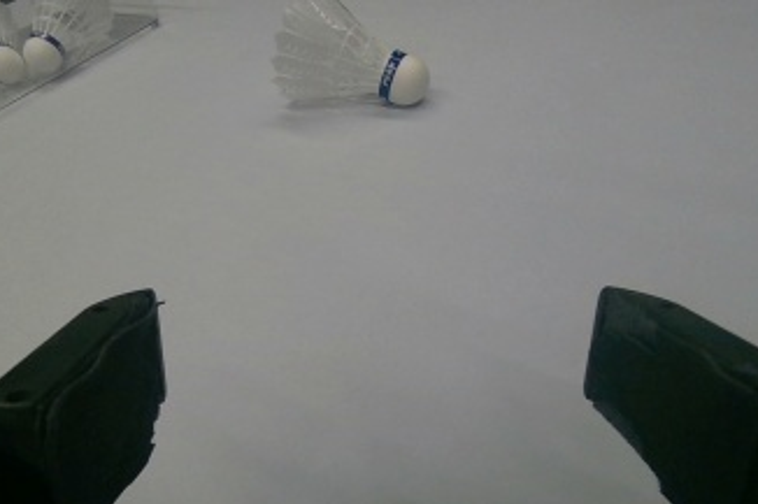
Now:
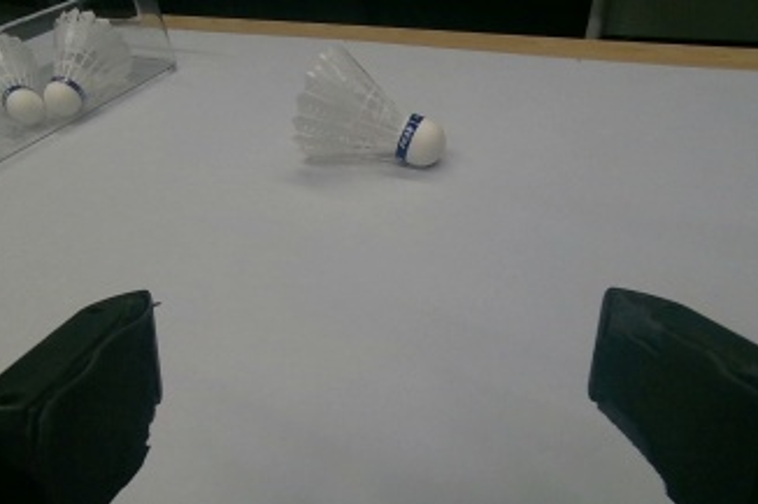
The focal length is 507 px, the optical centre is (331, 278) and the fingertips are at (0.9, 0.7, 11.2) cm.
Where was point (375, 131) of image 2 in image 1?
[357, 70]
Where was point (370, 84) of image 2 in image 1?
[350, 20]
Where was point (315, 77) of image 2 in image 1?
[293, 14]
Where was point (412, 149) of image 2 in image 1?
[395, 88]
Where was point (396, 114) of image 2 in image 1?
[377, 51]
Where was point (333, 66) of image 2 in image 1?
[311, 3]
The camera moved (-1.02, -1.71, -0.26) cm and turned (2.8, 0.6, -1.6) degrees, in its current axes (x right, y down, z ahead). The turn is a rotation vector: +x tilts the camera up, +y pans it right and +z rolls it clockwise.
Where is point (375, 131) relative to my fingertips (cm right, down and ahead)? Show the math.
In image 1: (357, 70)
Lens distortion: small
Corrected for the turn = (357, 70) rotated by (-2.8, -0.6, 1.6) degrees = (357, 99)
Disparity in y = 99 − 131 = -32 px
Pixels from centre = 99 − 278 = -179 px
Depth = (focal length × move down − pixels from centre × move ahead) / disparity = (507 × (-1.71) − (-179) × (-0.26)) / (-32) = (-866.97 − 46.54) / (-32) = -913.51 / (-32) = 28.5 cm
Right of the camera = (x − centre x) × depth / focal length = (375 − 331) × 28.5 / 507 = 2.5 cm
Down from the camera = (y − centre y) × depth / focal length = (131 − 278) × 28.5 / 507 = -8.3 cm
Offset = (right, down, depth) − fingertips = (2.5, -8.3, 28.5) − (0.9, 0.7, 11.2) = (1.6, -9.0, 17.3) cm
Between the fingers? no
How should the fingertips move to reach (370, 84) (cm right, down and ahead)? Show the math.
In image 1: (350, 20)
Lens distortion: small
Corrected for the turn = (350, 20) rotated by (-2.8, -0.6, 1.6) degrees = (351, 51)
Disparity in y = 51 − 84 = -33 px
Pixels from centre = 51 − 278 = -227 px
Depth = (focal length × move down − pixels from centre × move ahead) / disparity = (507 × (-1.71) − (-227) × (-0.26)) / (-33) = (-866.97 − 59.02) / (-33) = -925.99 / (-33) = 28.1 cm
Right of the camera = (x − centre x) × depth / focal length = (370 − 331) × 28.1 / 507 = 2.2 cm
Down from the camera = (y − centre y) × depth / focal length = (84 − 278) × 28.1 / 507 = -10.8 cm
Offset = (right, down, depth) − fingertips = (2.2, -10.8, 28.1) − (0.9, 0.7, 11.2) = (1.3, -11.5, 16.9) cm
Between the fingers? no
